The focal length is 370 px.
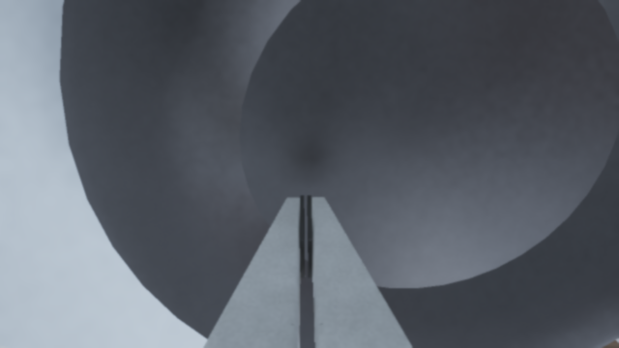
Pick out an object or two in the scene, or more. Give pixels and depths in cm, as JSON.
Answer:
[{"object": "plate", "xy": [372, 126], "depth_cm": 11.5}]

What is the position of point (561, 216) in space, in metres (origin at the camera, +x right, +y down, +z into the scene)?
(0.088, 0.015, 0.130)

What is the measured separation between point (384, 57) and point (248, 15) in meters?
0.039

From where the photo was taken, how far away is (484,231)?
0.438 feet

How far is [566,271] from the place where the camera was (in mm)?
135

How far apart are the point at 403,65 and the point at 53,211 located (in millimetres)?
132

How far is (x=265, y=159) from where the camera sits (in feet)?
0.397

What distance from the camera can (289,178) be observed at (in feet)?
0.407

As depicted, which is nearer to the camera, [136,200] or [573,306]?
[136,200]

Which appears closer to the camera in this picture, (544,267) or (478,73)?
(478,73)

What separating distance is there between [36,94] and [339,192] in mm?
101

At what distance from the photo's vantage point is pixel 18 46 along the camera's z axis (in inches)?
4.29

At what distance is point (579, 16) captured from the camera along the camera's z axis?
3.94 inches

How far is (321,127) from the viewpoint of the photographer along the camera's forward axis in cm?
11.5

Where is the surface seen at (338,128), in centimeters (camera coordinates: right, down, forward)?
(0.9, -1.4, 11.6)

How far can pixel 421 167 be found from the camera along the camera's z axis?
122 millimetres

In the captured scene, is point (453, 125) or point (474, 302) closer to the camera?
point (453, 125)

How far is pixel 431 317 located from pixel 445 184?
0.192 ft
